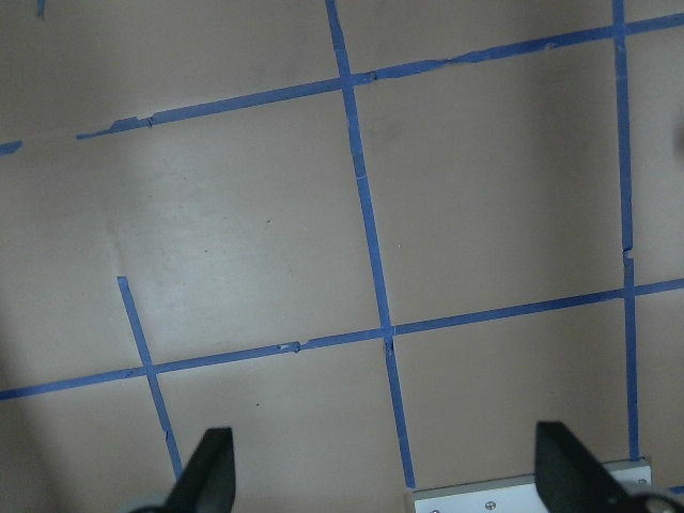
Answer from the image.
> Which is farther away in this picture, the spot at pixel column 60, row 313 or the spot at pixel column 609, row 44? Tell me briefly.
the spot at pixel column 60, row 313
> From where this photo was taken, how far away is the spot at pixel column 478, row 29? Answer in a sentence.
The depth is 427mm.
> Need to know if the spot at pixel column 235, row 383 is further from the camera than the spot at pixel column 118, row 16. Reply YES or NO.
YES.
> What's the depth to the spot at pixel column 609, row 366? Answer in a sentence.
It's about 505mm away.
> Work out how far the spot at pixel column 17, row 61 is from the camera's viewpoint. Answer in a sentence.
The depth is 439mm.
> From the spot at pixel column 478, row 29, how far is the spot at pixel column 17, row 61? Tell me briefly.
Around 406mm, point to point.
